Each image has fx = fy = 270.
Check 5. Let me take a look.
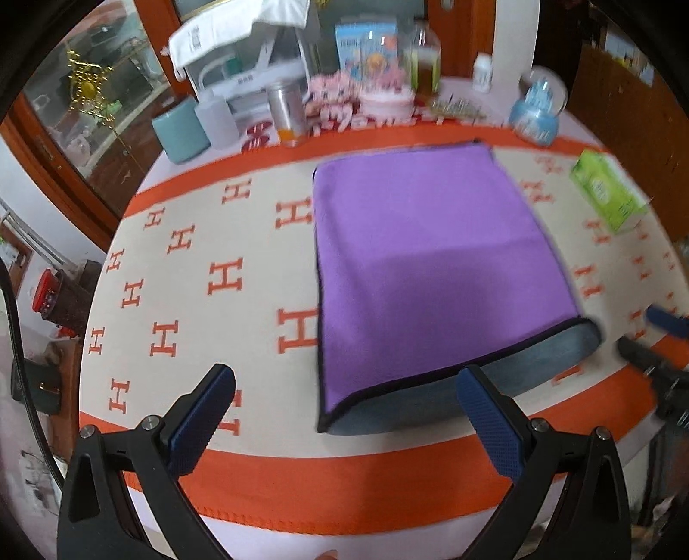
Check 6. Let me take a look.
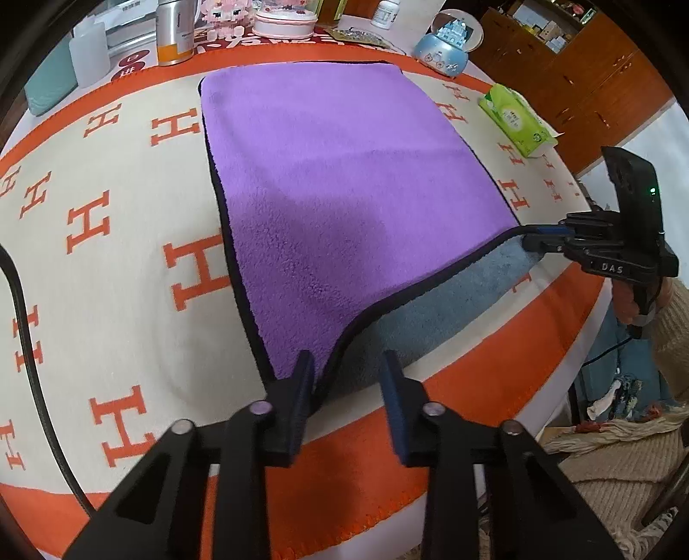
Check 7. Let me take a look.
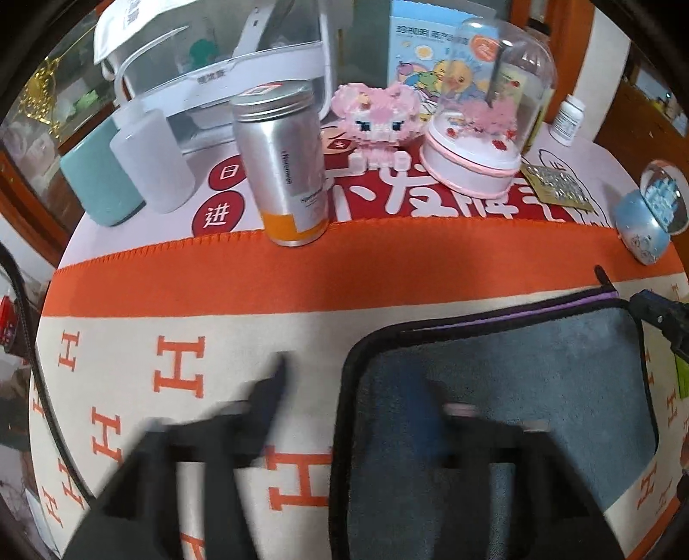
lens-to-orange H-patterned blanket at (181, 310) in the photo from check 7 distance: 18 cm
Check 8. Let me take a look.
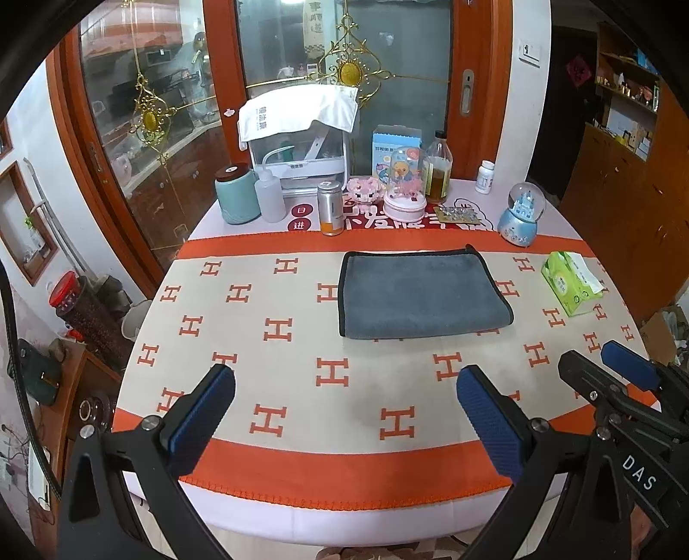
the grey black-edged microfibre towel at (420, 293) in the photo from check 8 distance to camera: 44 cm
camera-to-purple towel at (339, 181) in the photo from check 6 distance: 19 cm
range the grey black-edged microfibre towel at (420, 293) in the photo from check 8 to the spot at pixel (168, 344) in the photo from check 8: 46 cm
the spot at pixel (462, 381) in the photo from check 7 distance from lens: 14 cm
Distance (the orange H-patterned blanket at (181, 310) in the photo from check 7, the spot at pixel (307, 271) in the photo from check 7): 10 cm
